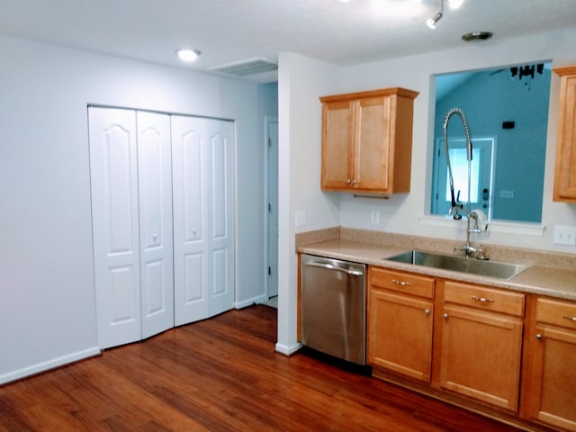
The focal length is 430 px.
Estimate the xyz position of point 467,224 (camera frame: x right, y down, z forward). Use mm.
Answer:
(1317, 63, 3162)

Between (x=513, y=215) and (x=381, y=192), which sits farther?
(x=513, y=215)

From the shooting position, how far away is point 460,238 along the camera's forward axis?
3.29 metres

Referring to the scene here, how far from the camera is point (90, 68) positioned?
11.0ft

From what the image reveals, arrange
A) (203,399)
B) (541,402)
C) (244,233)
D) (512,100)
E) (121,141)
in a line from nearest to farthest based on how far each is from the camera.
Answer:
(541,402)
(203,399)
(121,141)
(244,233)
(512,100)

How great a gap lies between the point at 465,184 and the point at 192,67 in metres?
4.68

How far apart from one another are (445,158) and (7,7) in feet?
20.0

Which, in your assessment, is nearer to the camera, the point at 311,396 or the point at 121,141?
the point at 311,396

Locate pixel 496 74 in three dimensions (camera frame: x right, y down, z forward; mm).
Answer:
(3169, -2156, 6559)

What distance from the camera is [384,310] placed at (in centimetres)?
309

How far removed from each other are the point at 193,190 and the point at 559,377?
322cm

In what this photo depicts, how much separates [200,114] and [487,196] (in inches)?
188

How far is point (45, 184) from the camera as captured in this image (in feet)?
10.4

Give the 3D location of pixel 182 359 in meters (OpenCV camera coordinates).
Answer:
(-0.86, 1.16, 3.50)

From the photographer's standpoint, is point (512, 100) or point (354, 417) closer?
point (354, 417)

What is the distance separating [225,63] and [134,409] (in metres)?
2.77

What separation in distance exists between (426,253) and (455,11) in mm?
1765

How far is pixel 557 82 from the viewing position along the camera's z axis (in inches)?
112

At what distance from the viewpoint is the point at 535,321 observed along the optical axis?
7.98 feet

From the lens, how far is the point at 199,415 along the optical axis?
271 centimetres

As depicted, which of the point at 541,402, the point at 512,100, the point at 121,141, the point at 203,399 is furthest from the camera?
the point at 512,100

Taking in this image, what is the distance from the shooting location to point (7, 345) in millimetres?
3064

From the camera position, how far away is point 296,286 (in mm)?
3605
